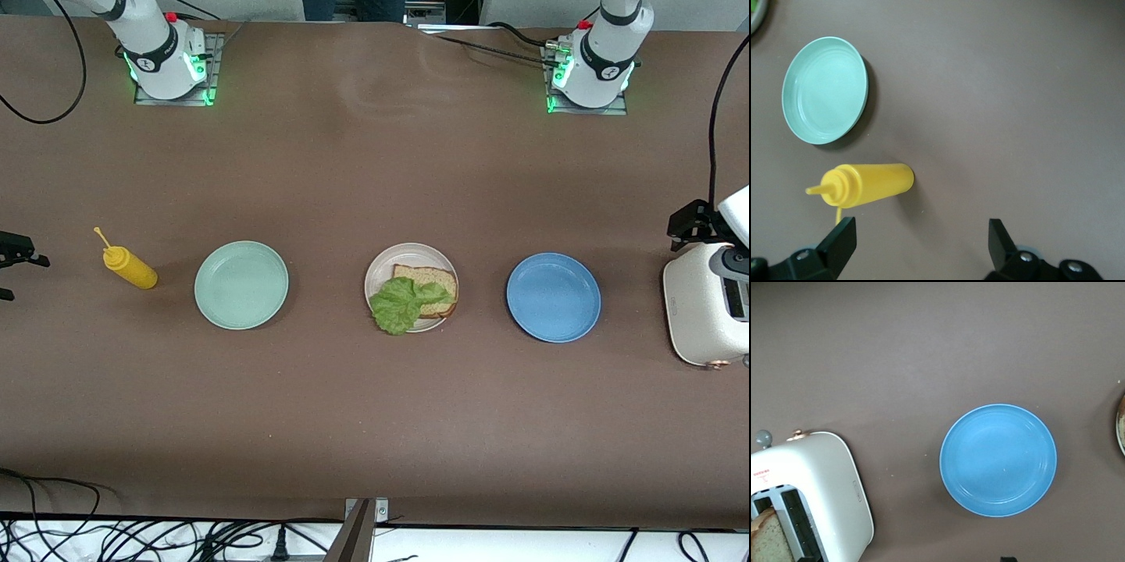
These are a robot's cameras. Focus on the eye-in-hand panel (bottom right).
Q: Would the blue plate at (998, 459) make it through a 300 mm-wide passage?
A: Yes
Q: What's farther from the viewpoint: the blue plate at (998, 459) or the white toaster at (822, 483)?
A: The blue plate
